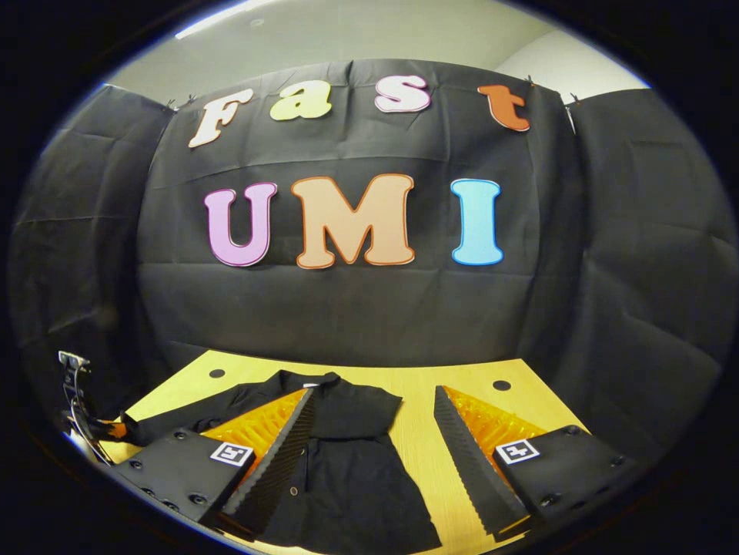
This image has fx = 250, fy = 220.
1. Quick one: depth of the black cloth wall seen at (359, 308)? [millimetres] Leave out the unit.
727
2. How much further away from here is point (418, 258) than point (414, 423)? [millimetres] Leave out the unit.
263
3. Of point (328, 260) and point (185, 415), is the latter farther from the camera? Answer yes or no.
No.
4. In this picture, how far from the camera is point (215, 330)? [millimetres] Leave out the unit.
742
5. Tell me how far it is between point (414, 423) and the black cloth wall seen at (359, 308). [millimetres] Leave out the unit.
394
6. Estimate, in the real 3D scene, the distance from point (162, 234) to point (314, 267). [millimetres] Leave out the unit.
678
